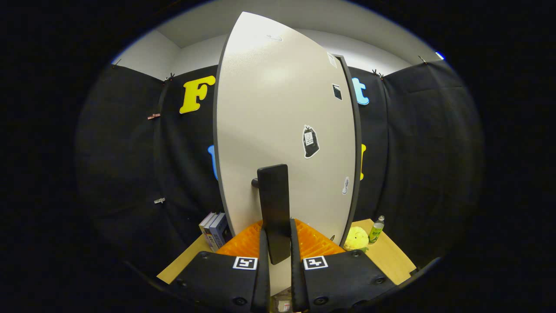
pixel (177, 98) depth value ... 68.6cm
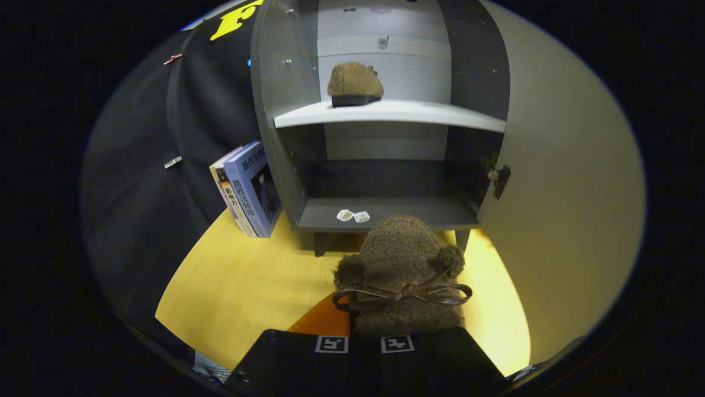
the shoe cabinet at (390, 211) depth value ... 35.3cm
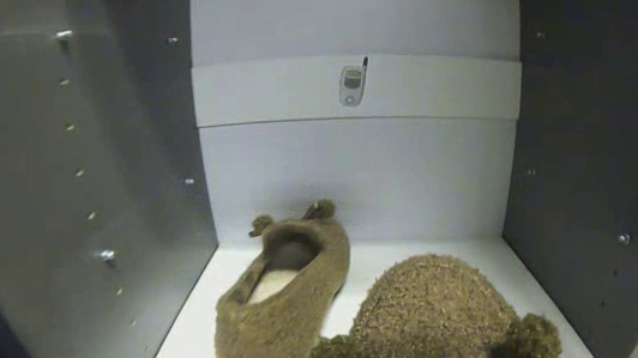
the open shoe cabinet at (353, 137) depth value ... 39.8cm
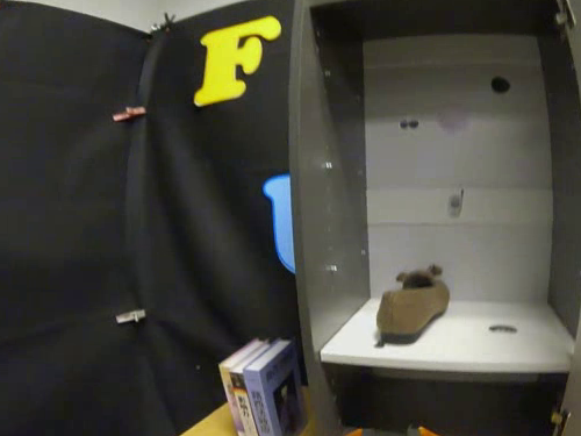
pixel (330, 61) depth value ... 53.2cm
